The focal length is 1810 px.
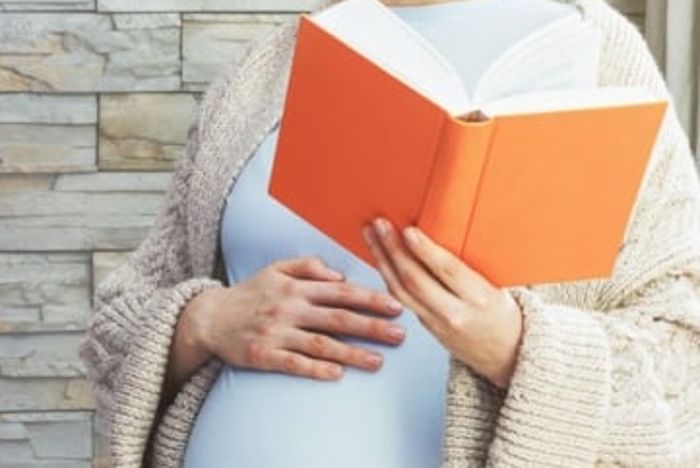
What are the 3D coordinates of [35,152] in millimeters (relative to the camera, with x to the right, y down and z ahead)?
(-402, -104, 2305)

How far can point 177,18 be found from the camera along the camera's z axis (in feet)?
7.53

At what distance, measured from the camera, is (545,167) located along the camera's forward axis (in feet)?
3.62

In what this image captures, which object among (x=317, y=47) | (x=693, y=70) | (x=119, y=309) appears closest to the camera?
(x=317, y=47)

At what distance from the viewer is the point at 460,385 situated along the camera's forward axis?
4.03ft

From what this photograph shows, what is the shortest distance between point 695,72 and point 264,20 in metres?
0.54

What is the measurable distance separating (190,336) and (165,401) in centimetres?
10

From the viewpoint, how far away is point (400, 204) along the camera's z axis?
3.71 feet

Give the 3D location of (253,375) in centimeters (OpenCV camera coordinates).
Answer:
(-7, 11, 135)

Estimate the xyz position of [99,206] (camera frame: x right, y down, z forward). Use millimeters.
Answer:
(-322, -35, 2325)

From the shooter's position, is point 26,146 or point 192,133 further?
point 26,146

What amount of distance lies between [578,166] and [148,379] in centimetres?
43

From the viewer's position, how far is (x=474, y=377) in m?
1.23

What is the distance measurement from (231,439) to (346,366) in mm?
110

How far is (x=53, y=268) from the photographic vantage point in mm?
2332

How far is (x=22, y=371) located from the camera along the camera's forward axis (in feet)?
7.69

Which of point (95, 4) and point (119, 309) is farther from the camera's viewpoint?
point (95, 4)

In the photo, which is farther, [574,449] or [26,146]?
[26,146]

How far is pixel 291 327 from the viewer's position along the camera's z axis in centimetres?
129

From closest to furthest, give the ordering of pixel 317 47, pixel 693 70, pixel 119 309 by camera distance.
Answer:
1. pixel 317 47
2. pixel 119 309
3. pixel 693 70

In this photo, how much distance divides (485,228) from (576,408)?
0.49 feet

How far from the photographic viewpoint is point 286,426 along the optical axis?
1319 millimetres

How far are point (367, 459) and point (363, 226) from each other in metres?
0.21
